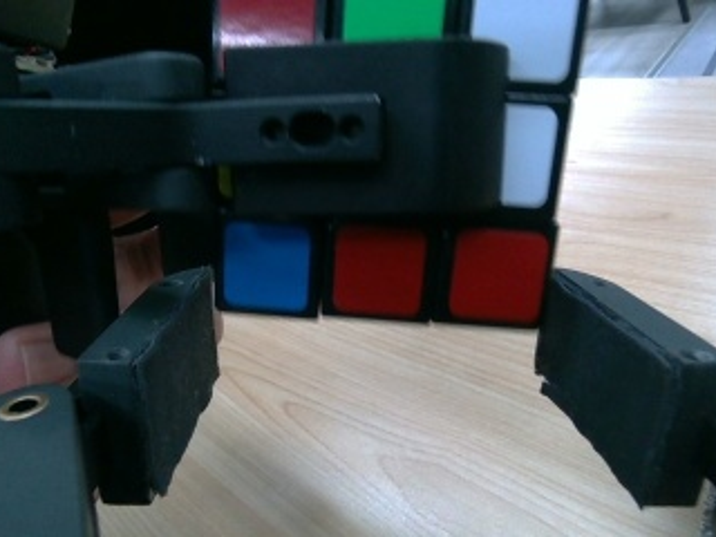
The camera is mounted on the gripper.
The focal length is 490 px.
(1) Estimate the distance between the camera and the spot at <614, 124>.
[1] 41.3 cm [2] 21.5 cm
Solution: 1
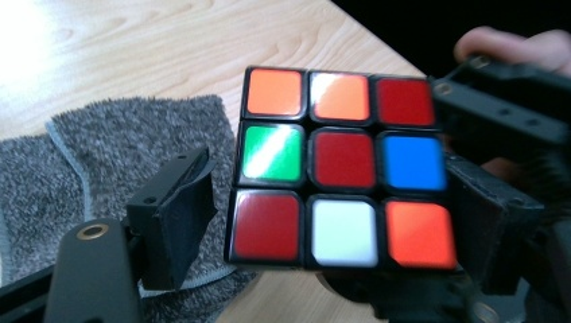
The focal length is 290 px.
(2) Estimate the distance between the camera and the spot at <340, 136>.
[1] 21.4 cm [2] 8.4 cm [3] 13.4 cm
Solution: 2
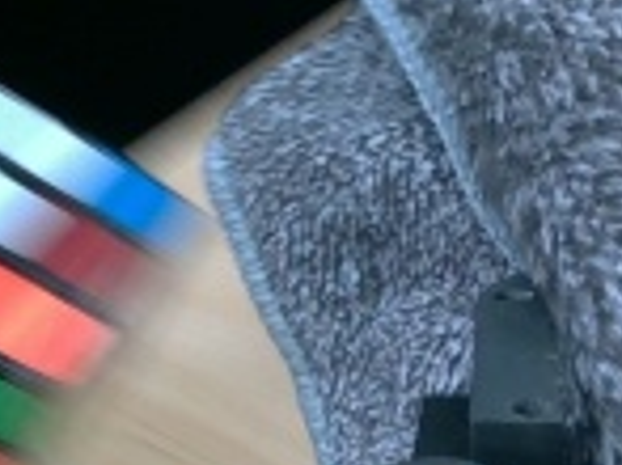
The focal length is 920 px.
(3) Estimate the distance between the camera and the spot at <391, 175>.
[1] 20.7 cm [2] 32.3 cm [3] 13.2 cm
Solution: 3
